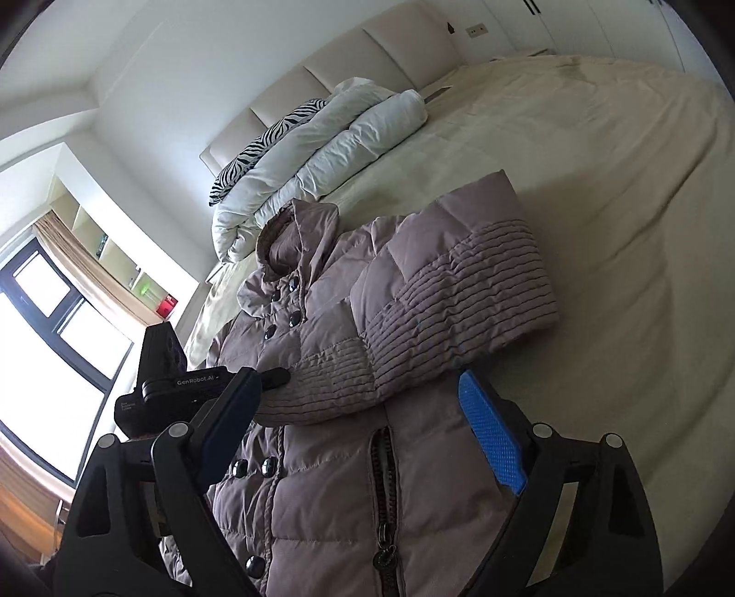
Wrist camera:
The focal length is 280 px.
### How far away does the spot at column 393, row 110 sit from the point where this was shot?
0.78 metres

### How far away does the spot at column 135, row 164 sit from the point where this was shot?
1.57 metres

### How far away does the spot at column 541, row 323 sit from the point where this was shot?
0.15 metres

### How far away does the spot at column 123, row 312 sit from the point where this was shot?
1.72 metres

